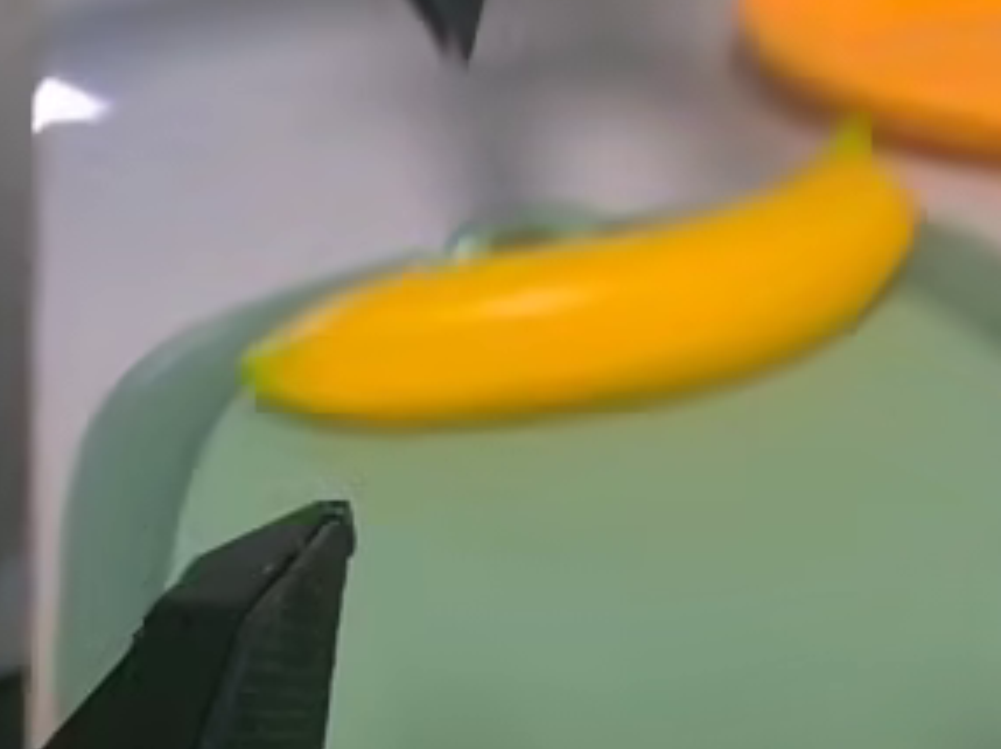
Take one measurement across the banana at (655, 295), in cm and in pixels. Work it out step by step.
Actual size ≈ 13.3 cm
Edge pixels: (301, 412), (910, 212)
Size in pixels = √((910 − 301)² + (412 − 212)²) = 641 px
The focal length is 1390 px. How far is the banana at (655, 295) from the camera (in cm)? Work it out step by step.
Distance from the camera = focal length × actual size / size in pixels = 1390 × 13.3 / 641 = 28.8 cm
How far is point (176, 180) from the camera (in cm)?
37.2
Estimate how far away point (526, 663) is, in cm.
20.7
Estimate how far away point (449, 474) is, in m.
0.247
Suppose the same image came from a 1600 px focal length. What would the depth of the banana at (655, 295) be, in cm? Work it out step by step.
Distance from the camera = focal length × actual size / size in pixels = 1600 × 13.3 / 641 = 33.2 cm
